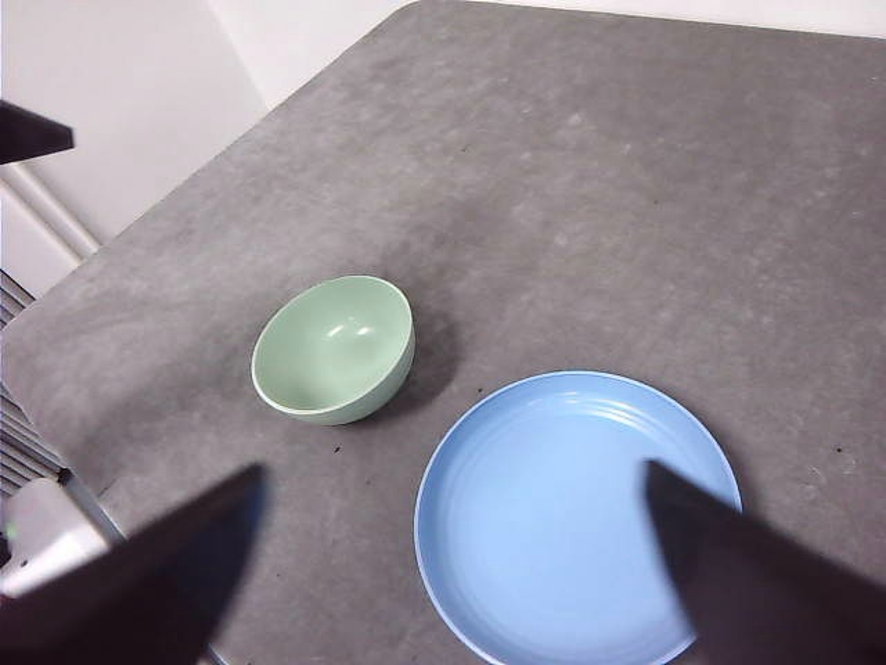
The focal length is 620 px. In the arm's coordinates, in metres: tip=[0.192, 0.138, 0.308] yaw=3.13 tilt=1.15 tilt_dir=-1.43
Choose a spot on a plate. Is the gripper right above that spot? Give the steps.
Plate: at (575, 514)
Going straight down, the gripper lands: below the picture
Error right in the picture ≈ -0.005 m
Error up in the picture ≈ 0.128 m
Picture right, in the arm's axes = (cos(yaw), sin(yaw)) = (cos(3.13), sin(3.13)) = (-1.000, 0.012)
Picture up, in the arm's axes = (-sin(yaw), cos(yaw)) = (-0.012, -1.000)
Move = error right · picture right + error up · picture up = -0.005 · (-1.000, 0.012) + 0.128 · (-0.012, -1.000) = (0.003, -0.128) m
Target = tip + move = (0.192, 0.138) + (0.003, -0.128) = (0.195, 0.010) m
Distance to move = √(0.003² + (-0.128)²) = 0.128 m
Lined up (within 0.02 m)? 0.128 ≥ 0.02, so no
